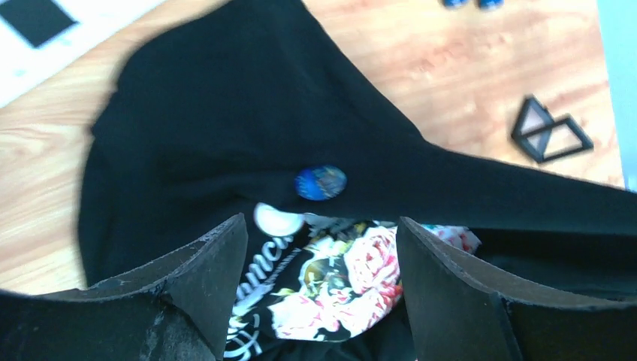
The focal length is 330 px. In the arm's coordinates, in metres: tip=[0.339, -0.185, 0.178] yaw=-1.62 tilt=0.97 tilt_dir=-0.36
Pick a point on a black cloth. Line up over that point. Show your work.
Black cloth: pixel (244, 104)
Going straight down, the gripper lands at: (253, 205)
Gap right in the picture ≈ -0.006 m
Gap up in the picture ≈ 0.091 m
Picture right, in the arm's axes = (cos(yaw), sin(yaw)) = (cos(-1.62), sin(-1.62)) = (-0.049, -0.999)
Picture up, in the arm's axes = (-sin(yaw), cos(yaw)) = (0.999, -0.049)
Move = gap right × picture right + gap up × picture up = -0.006 × (-0.049, -0.999) + 0.091 × (0.999, -0.049) = (0.091, 0.002) m
Target = tip + move = (0.339, -0.185) + (0.091, 0.002) = (0.430, -0.183) m
Distance to move = √(0.091² + 0.002²) = 0.091 m
Lined up before the move (within 0.02 m)? 0.091 ≥ 0.02, so no
